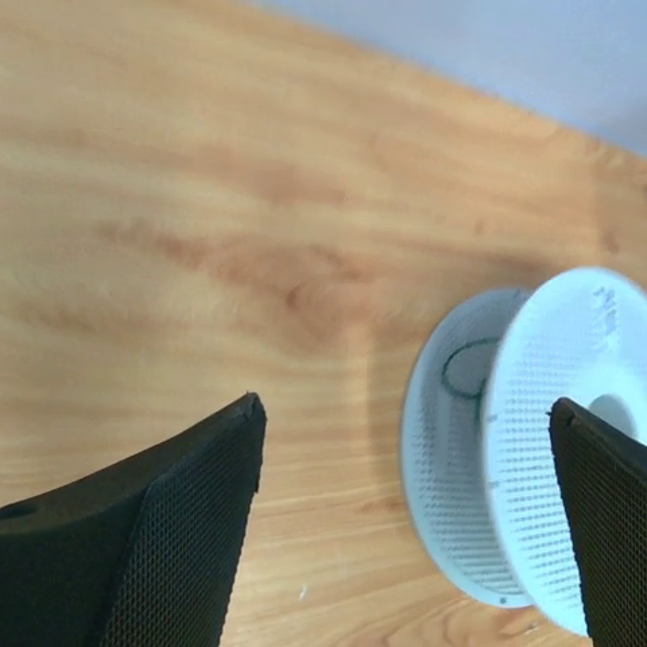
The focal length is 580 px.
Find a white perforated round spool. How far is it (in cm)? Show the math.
Location: (440, 448)
Edge pixels: (464, 302), (465, 592)
Size in the image = sqrt((465 - 464)^2 + (592 - 302)^2) = 290 px
Physical size: about 16.8 cm
Depth = focal length * physical size / size in the image = 580 * 16.8 / 290 = 33.6 cm
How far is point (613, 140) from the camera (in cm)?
48.1
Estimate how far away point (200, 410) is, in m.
0.255
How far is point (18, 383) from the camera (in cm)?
21.5
